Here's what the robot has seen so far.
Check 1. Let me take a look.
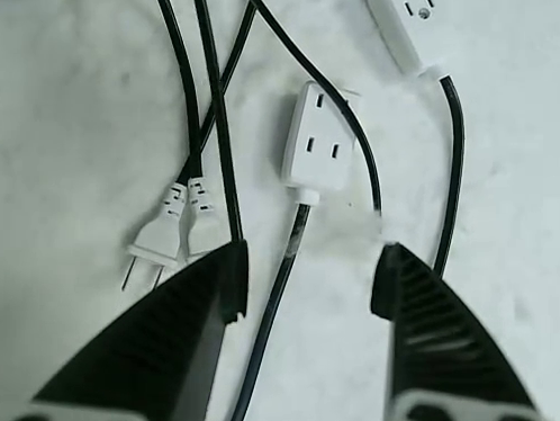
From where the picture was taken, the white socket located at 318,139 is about 0.233 meters away.
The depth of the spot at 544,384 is 0.256 meters.
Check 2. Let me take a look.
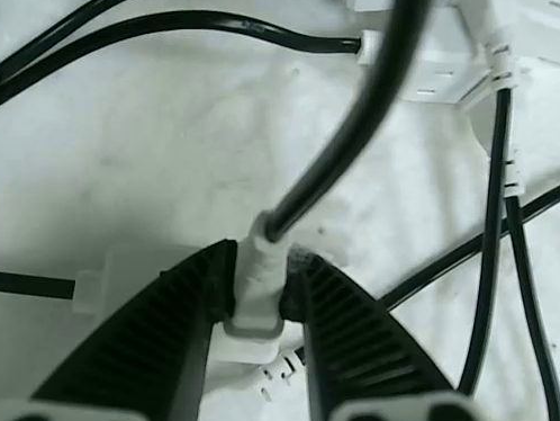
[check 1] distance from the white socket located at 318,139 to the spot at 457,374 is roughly 0.157 meters
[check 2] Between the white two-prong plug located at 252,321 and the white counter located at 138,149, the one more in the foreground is the white two-prong plug.
